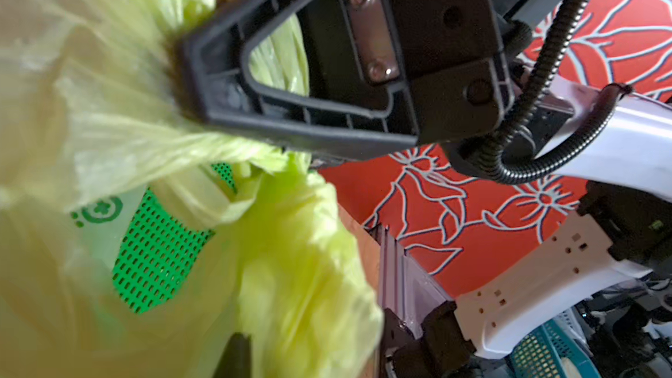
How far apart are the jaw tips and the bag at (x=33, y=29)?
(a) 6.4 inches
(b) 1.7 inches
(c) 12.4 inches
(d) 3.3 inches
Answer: d
